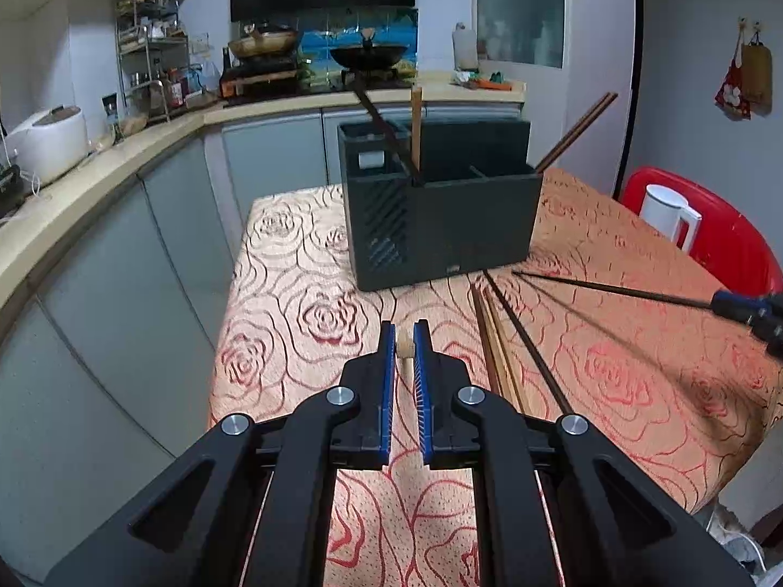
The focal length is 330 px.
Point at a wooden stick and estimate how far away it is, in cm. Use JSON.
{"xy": [590, 117], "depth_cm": 28.8}
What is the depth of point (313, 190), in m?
0.581
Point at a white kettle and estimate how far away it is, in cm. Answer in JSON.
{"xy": [665, 207], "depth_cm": 63.4}
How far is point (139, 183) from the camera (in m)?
0.602
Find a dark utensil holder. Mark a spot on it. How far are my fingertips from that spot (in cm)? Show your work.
Where the fingertips would meet: pixel (398, 337), depth ~ 13.1 cm
Dark utensil holder: pixel (470, 217), depth ~ 33.2 cm
Ahead = object depth - fingertip depth = 33.2 - 13.1 = 20.1 cm
Right of the fingertips ~ 7.2 cm
Down from the fingertips ~ -6.8 cm
Straight-line distance = sqrt(ahead**2 + right**2 + down**2) = sqrt(20.1**2 + 7.2**2 + (-6.8)**2) = 22.4 cm
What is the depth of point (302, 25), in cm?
127.5
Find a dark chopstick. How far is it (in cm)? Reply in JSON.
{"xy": [557, 393], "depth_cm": 23.2}
